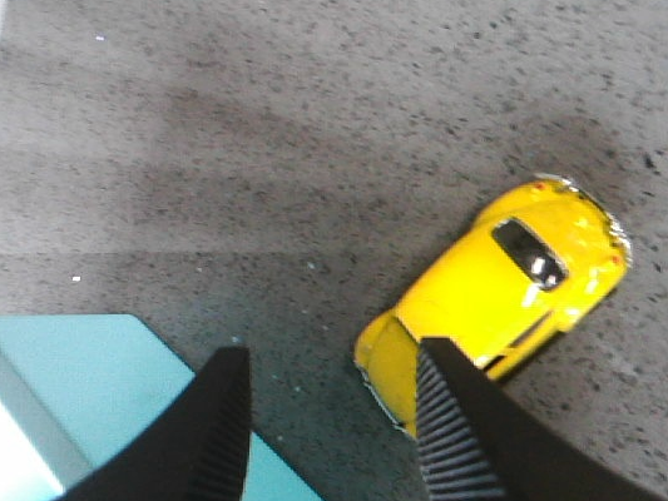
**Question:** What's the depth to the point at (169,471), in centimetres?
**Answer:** Around 7.7 centimetres.

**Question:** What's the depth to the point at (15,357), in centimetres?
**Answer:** Around 27.3 centimetres.

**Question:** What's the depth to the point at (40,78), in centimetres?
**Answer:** Around 42.3 centimetres.

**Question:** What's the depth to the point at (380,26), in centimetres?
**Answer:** Around 27.5 centimetres.

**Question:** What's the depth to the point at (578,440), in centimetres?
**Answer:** Around 23.4 centimetres.

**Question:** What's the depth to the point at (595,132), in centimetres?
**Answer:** Around 22.5 centimetres.

